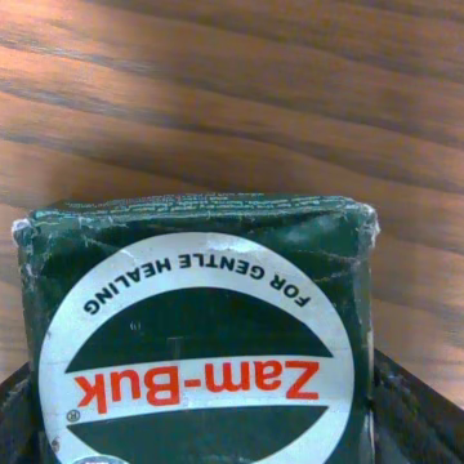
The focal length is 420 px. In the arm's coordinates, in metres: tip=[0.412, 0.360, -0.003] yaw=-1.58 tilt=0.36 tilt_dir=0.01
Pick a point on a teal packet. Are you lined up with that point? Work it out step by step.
Teal packet: at (200, 340)
Going straight down, the gripper lands at: (191, 383)
Offset right in the image ≈ 0.002 m
Offset up in the image ≈ 0.017 m
Image right, in the arm's axes = (cos(yaw), sin(yaw)) = (cos(-1.58), sin(-1.58)) = (-0.009, -1.000)
Image up, in the arm's axes = (-sin(yaw), cos(yaw)) = (1.000, -0.009)
Move = offset right × image right + offset up × image up = 0.002 × (-0.009, -1.000) + 0.017 × (1.000, -0.009) = (0.017, -0.002) m
New position = tip + move = (0.412, 0.360) + (0.017, -0.002) = (0.429, 0.358) m
Length of the move = √(0.017² + (-0.002)²) = 0.017 m
Lined up (within 0.02 m)? 0.017 < 0.02, so yes
